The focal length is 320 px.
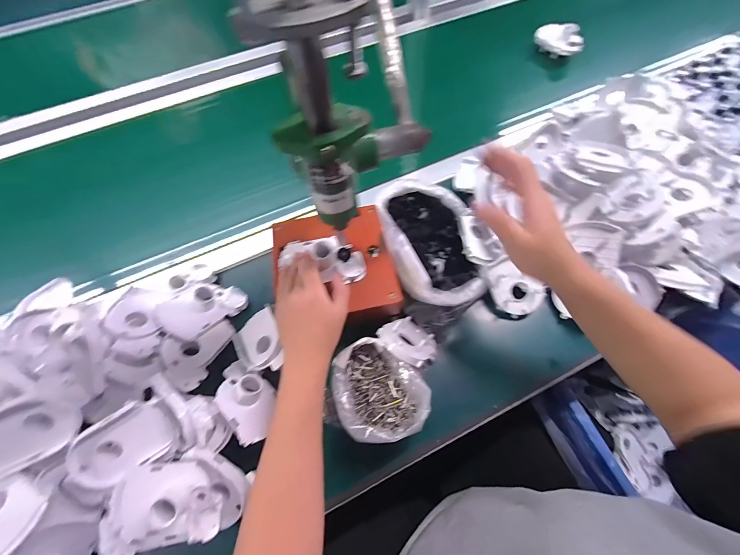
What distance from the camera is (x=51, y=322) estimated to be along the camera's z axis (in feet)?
1.182

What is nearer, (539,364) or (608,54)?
(539,364)

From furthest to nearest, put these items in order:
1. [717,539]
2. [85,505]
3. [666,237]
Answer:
[666,237] → [85,505] → [717,539]

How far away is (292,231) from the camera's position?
1.434 ft

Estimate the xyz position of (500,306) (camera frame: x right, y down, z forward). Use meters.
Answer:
(0.178, 0.039, 0.439)

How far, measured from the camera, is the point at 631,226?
0.399 metres

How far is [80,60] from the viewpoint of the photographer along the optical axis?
116.3cm

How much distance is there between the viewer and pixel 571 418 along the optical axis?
0.535 m

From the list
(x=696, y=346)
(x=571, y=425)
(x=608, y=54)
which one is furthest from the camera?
(x=608, y=54)

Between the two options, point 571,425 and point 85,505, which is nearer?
point 85,505

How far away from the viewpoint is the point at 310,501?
0.299 meters

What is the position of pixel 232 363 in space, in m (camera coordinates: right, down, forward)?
(-0.175, 0.109, 0.408)

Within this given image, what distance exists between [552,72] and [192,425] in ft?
3.255

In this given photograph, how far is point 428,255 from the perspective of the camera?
49.0 centimetres

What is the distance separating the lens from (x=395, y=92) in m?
0.296

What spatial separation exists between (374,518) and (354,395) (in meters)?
0.420

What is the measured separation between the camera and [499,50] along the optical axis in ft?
3.614

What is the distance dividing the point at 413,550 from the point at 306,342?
0.784 ft

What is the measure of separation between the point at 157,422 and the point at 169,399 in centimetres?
3.8

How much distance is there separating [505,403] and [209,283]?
428 mm

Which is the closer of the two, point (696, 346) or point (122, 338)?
point (696, 346)

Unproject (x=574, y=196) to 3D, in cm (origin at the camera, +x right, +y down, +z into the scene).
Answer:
(27.3, -10.8, 43.1)

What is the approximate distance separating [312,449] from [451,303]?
233 mm
